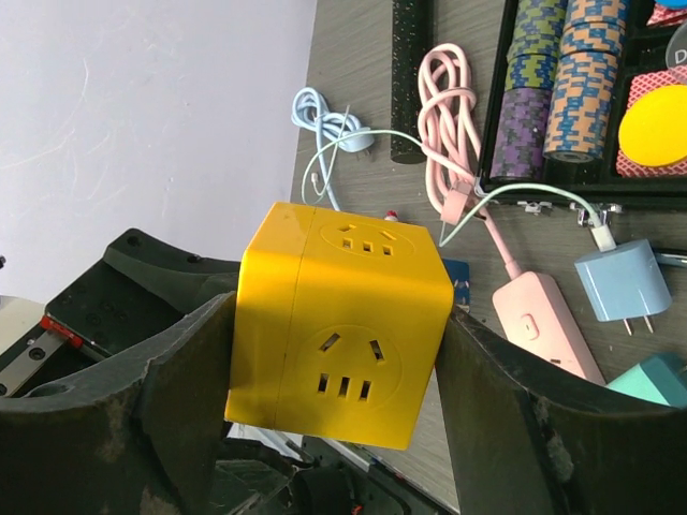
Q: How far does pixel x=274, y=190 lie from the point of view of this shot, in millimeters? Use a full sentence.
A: Pixel x=274, y=190 lies at roughly 797 millimeters from the camera.
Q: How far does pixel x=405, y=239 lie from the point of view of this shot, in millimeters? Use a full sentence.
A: Pixel x=405, y=239 lies at roughly 154 millimeters from the camera.
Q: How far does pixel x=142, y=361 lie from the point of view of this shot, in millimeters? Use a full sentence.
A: Pixel x=142, y=361 lies at roughly 92 millimeters from the camera.
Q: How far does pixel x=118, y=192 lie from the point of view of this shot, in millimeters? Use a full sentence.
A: Pixel x=118, y=192 lies at roughly 658 millimeters from the camera.
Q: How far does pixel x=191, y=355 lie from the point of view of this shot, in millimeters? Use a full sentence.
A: Pixel x=191, y=355 lies at roughly 104 millimeters from the camera.
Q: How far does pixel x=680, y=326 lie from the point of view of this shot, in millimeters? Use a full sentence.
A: Pixel x=680, y=326 lies at roughly 285 millimeters from the camera.
